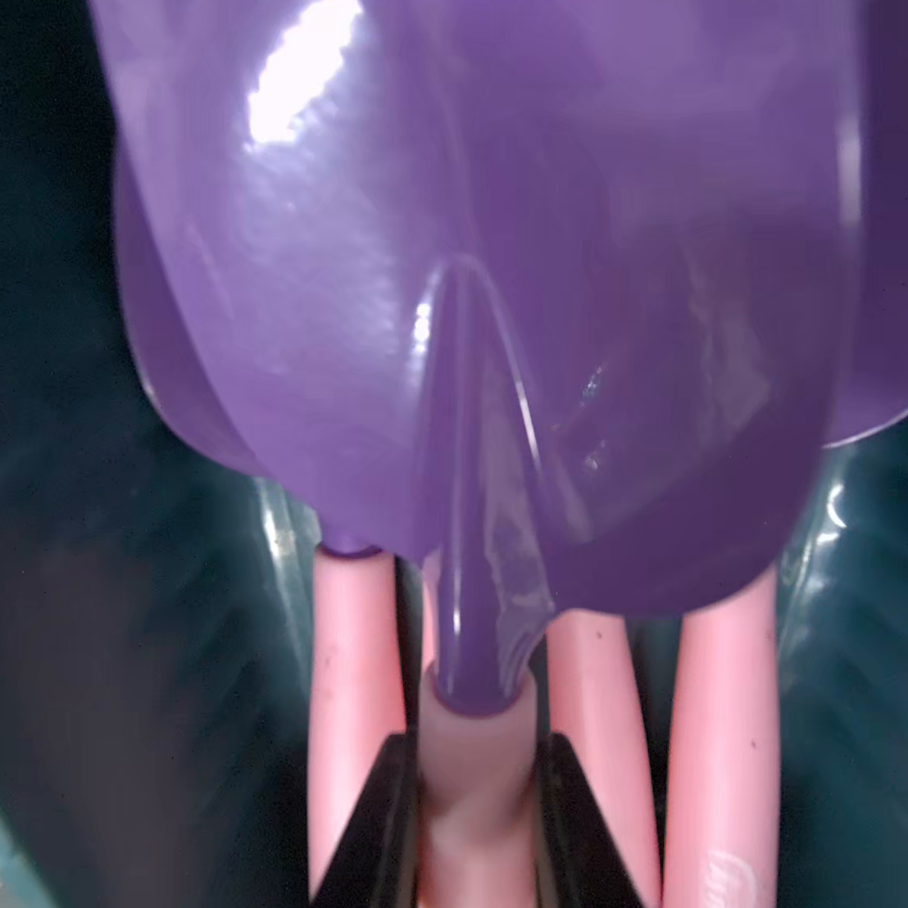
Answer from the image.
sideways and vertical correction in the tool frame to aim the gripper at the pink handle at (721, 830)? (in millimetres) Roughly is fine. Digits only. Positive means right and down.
50, 36
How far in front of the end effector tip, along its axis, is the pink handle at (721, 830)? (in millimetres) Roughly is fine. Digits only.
11
